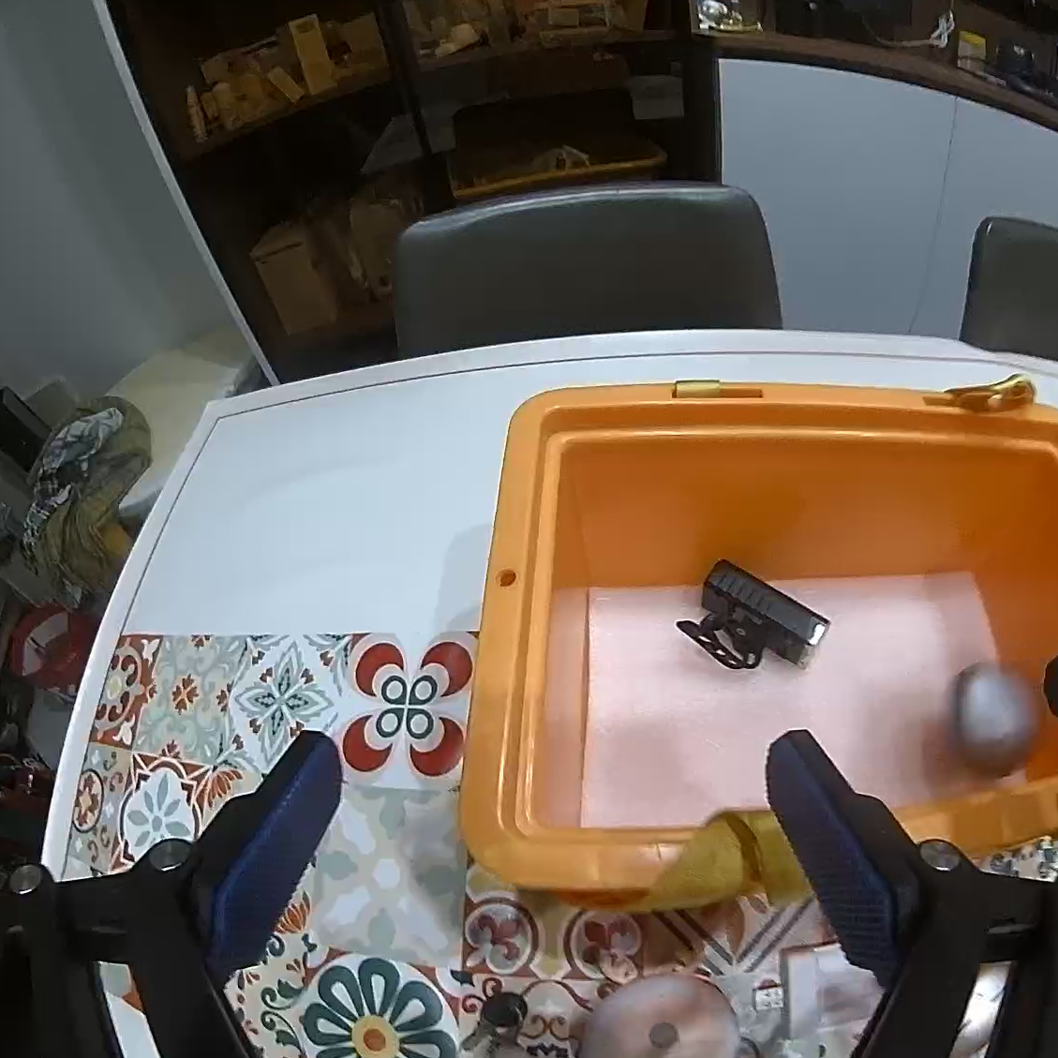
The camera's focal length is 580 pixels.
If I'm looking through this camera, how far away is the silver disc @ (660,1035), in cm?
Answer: The depth is 19.1 cm.
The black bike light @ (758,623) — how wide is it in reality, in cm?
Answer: I'd put it at 4.9 cm.
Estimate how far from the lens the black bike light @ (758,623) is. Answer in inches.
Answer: Somewhere near 11.3 in.
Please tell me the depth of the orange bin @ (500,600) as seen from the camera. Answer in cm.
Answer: Maybe 18.9 cm.
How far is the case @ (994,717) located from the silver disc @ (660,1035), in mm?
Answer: Just about 220 mm.
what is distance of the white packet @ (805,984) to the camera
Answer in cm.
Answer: 21.6 cm, roughly.
